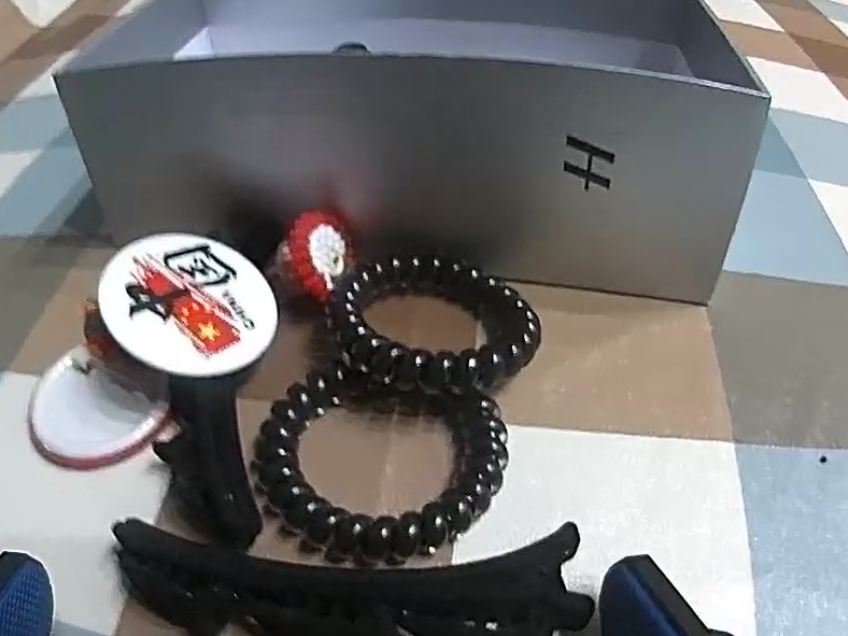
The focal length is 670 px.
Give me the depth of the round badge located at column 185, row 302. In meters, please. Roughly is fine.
0.15 meters

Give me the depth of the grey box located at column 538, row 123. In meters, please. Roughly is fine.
0.14 meters

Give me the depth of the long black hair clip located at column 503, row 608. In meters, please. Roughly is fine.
0.11 meters

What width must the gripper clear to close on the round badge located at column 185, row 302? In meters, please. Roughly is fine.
0.04 meters

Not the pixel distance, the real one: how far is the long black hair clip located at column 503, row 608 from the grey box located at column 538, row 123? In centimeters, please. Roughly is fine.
10 centimeters

